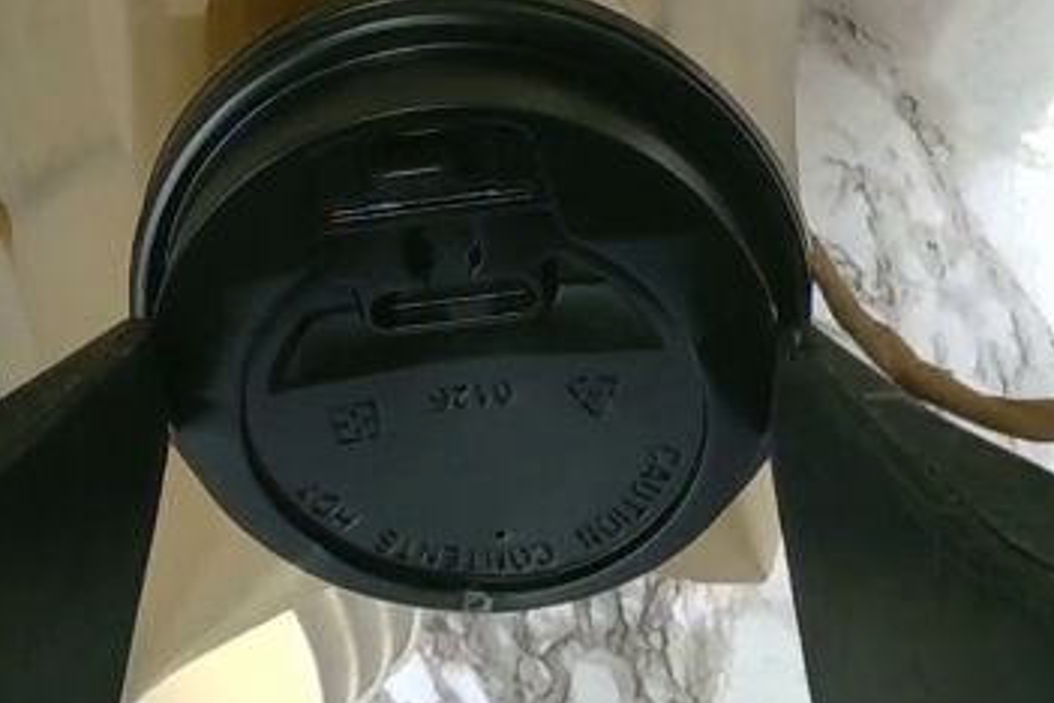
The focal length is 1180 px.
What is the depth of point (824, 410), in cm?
12.1
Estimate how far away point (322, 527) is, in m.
0.148
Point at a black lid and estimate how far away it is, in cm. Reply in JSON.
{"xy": [472, 274], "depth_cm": 13.4}
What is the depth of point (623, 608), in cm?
46.4
